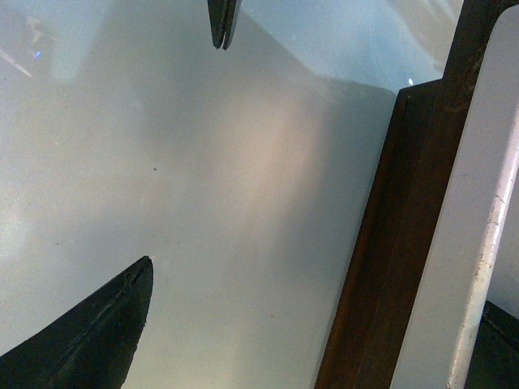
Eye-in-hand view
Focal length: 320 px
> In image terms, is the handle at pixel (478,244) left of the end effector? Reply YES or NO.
NO
